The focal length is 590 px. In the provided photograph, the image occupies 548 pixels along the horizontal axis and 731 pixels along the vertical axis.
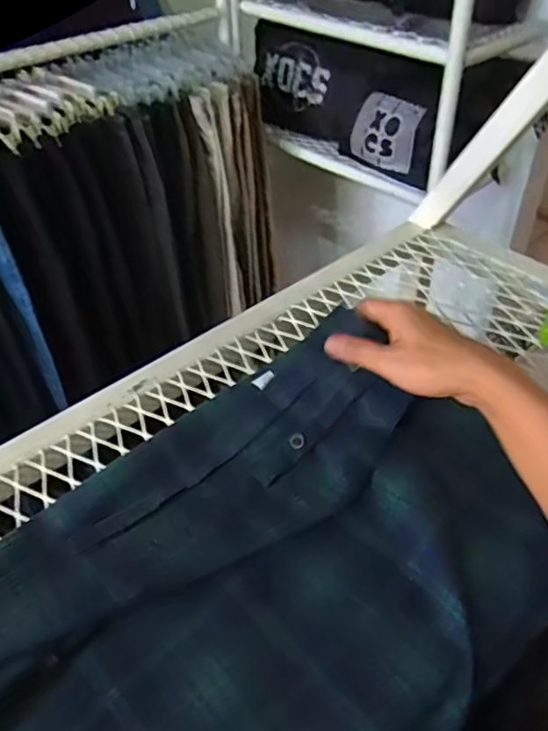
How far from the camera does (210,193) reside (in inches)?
51.86

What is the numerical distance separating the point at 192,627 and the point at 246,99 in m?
1.143

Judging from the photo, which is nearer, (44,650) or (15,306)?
(44,650)

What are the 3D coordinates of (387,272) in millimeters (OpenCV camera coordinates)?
(141, -115, 729)

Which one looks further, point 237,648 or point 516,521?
point 516,521

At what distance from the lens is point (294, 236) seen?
80.06 inches

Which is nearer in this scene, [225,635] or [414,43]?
[225,635]

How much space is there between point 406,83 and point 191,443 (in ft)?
3.247

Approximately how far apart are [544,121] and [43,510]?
1252mm

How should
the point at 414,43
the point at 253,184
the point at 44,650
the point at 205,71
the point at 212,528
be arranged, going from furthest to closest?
the point at 253,184, the point at 205,71, the point at 414,43, the point at 212,528, the point at 44,650

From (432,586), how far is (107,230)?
37.80 inches

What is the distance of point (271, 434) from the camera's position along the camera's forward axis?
19.62 inches

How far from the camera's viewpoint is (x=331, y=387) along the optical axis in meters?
0.503

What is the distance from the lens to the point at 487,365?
1.371ft

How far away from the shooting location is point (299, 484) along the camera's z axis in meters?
0.472

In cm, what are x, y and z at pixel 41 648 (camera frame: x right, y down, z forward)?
(-14.7, 17.9, 37.2)

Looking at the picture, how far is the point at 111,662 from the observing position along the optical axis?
393 millimetres

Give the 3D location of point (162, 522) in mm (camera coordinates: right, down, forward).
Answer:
(-85, 118, 443)

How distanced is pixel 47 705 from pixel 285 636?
159 millimetres

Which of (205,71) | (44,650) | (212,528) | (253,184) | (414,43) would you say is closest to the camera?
(44,650)

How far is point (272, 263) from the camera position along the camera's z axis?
1.614 meters

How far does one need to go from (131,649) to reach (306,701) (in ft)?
0.399

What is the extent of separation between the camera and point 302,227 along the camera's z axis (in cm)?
200.5
